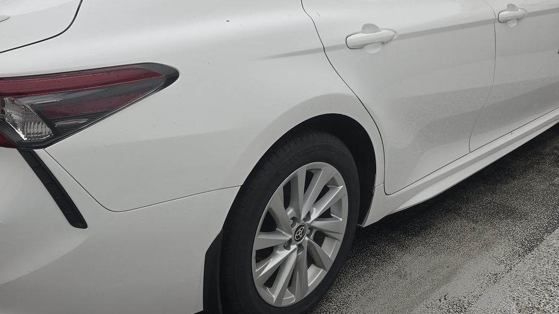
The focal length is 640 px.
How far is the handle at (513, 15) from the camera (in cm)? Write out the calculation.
Endpoints: (496, 16), (526, 11)
True size ≈ 12.2 cm
Apparent size = sqrt((526 - 496)^2 + (16 - 11)^2) = 30 px
Distance from the camera = focal length * true size / apparent size = 640 * 12.2 / 30 = 260.3 cm
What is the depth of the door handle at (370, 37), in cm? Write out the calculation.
Endpoints: (345, 43), (396, 33)
True size ≈ 15.6 cm
Apparent size = sqrt((396 - 345)^2 + (43 - 33)^2) = 52 px
Distance from the camera = focal length * true size / apparent size = 640 * 15.6 / 52 = 192.0 cm
